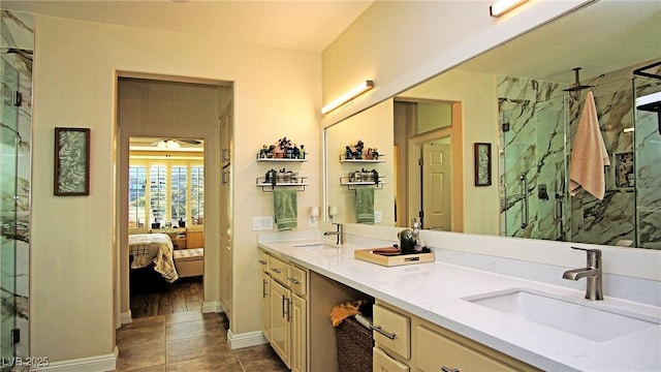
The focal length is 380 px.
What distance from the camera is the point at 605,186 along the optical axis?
1.38m

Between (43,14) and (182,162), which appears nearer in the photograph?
(43,14)

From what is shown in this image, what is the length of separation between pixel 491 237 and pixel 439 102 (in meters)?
0.82

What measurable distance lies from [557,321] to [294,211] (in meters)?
2.38

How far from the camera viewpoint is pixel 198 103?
456cm

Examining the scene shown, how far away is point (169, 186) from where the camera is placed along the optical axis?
9.62m

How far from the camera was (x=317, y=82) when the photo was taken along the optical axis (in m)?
3.68

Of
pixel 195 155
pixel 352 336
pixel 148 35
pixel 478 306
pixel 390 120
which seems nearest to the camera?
pixel 478 306

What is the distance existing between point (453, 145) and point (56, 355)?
10.4 feet

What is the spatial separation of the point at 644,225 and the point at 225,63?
10.3ft

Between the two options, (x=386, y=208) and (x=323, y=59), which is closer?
(x=386, y=208)

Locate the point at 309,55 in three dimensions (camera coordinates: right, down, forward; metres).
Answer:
(-0.20, -1.26, 3.65)

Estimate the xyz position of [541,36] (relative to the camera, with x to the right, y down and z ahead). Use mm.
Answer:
(882, -623, 1579)

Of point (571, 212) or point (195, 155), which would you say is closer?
point (571, 212)

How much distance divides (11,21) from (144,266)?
374cm

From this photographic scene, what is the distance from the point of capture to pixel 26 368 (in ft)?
8.94

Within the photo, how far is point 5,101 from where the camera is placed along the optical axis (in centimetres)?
273

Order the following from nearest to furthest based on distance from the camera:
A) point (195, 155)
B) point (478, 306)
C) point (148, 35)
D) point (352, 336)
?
point (478, 306), point (352, 336), point (148, 35), point (195, 155)

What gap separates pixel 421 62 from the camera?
2285mm

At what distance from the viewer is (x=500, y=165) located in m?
1.83

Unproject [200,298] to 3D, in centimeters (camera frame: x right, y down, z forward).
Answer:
(-176, 152, 513)

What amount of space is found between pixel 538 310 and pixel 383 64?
6.12ft

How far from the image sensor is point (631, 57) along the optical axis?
4.29ft
